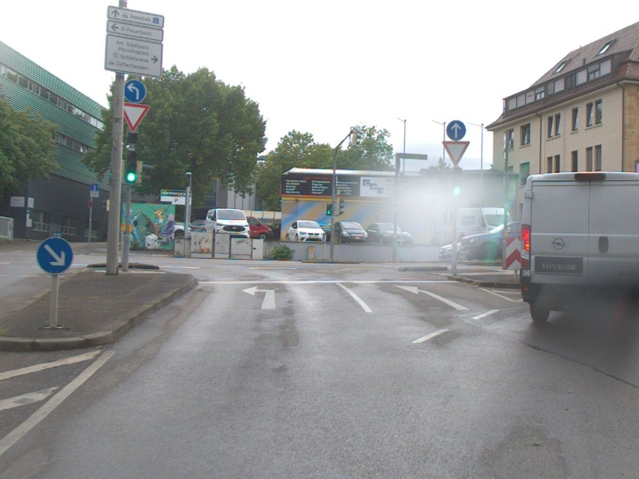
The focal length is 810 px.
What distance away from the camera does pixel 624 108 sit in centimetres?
5397

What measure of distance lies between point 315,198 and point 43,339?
182 ft

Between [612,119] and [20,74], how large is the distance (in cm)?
5273

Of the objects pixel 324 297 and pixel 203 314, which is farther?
pixel 324 297

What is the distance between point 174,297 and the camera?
14.4 m

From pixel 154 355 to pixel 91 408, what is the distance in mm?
2194

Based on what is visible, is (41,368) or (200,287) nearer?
(41,368)

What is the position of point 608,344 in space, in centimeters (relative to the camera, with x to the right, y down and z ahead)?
(387, 135, 1062)

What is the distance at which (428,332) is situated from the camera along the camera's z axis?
411 inches

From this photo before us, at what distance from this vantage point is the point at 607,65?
56.3 meters

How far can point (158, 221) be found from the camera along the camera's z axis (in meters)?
49.3

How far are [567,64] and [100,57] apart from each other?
56525 millimetres

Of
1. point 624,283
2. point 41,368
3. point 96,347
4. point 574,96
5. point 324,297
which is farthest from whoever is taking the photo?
point 574,96

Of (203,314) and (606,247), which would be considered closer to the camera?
(606,247)

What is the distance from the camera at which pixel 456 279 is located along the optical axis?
20203mm

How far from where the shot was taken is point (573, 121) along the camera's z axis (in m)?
60.5

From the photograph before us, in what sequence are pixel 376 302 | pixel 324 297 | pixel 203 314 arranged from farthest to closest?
pixel 324 297, pixel 376 302, pixel 203 314

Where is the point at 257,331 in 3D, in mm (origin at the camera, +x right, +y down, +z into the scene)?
(-777, 1099, 10230)

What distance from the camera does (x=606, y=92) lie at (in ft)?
184

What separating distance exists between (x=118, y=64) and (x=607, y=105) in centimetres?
4542

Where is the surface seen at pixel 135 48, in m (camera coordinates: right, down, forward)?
(-4.20, -4.17, 18.66)

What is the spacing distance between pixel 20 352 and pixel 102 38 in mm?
11284

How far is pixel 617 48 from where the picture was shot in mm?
59478
